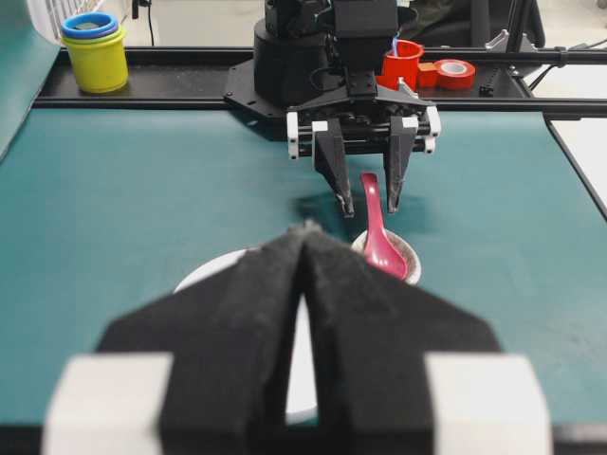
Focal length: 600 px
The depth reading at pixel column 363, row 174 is 0.568 m.
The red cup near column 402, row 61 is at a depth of 0.739 m.
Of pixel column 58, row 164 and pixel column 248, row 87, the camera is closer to pixel column 58, row 164.
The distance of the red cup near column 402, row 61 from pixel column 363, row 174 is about 0.240 m.
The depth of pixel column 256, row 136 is 0.698 m.
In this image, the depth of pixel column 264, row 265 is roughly 0.094 m.
